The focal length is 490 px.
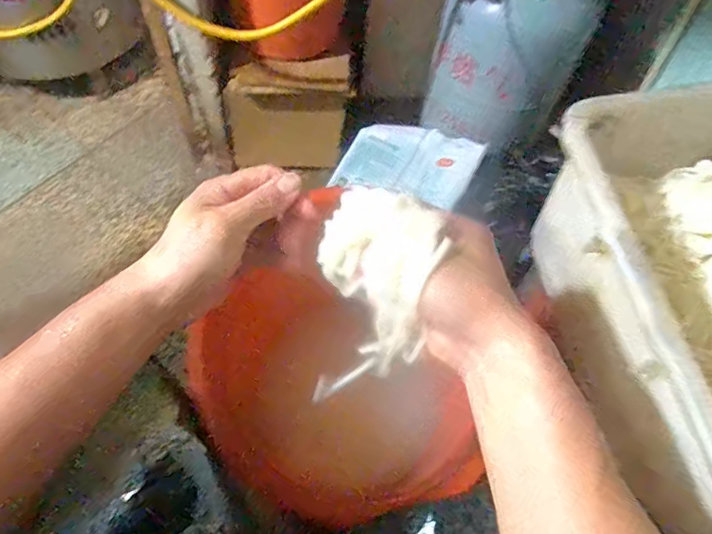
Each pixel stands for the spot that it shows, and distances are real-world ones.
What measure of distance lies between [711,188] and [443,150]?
0.70 metres

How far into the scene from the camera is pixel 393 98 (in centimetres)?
121.9

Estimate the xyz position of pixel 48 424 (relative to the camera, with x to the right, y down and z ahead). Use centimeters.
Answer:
(-20.1, 10.3, 30.6)

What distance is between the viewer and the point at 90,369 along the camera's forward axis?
0.31 m

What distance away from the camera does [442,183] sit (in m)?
1.19

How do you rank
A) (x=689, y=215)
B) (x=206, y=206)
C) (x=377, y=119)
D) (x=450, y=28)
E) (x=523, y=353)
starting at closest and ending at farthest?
(x=523, y=353) < (x=206, y=206) < (x=689, y=215) < (x=450, y=28) < (x=377, y=119)

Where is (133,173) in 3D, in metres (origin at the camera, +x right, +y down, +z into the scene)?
(-0.652, -0.276, 1.391)

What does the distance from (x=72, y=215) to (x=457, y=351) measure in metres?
1.23

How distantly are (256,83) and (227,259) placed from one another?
0.92 m

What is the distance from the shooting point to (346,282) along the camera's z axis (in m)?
0.36

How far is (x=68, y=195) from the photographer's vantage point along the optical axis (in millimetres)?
1282

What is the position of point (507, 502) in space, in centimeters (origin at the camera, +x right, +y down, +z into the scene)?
(8.7, 13.7, 29.3)

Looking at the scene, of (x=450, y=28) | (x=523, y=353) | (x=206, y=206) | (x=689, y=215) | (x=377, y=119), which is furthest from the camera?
(x=377, y=119)

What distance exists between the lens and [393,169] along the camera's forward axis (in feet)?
3.81

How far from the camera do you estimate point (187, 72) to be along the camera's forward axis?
108.8 centimetres

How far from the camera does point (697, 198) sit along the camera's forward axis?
20.53 inches

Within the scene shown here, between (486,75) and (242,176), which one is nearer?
(242,176)

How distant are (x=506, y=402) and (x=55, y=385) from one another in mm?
283

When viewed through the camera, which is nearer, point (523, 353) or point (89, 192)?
point (523, 353)

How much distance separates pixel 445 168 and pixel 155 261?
0.95 meters

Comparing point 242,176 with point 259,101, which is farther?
point 259,101

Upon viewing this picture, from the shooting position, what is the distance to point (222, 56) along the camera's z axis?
107.7 cm

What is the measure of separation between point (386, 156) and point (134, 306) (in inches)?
36.17
